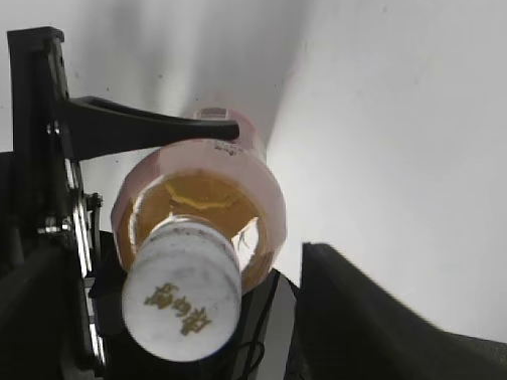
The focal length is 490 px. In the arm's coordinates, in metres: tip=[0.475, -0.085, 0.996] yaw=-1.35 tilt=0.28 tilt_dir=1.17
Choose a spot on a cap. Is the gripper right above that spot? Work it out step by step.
Cap: pixel (182, 301)
Going straight down, the gripper lands at: (183, 281)
Error right in the picture: about 0.000 m
Error up in the picture: about -0.005 m
Picture right, in the arm's axes = (cos(yaw), sin(yaw)) = (cos(-1.35), sin(-1.35)) = (0.219, -0.976)
Picture up, in the arm's axes = (-sin(yaw), cos(yaw)) = (0.976, 0.219)
Move = error right * picture right + error up * picture up = 0.000 * (0.219, -0.976) + (-0.005) * (0.976, 0.219) = (-0.005, -0.001) m
Target = tip + move = (0.475, -0.085) + (-0.005, -0.001) = (0.470, -0.086) m
Distance to move = sqrt((-0.005)^2 + (-0.001)^2) = 0.005 m
Lined up (within 0.02 m)? 0.005 < 0.02, so yes
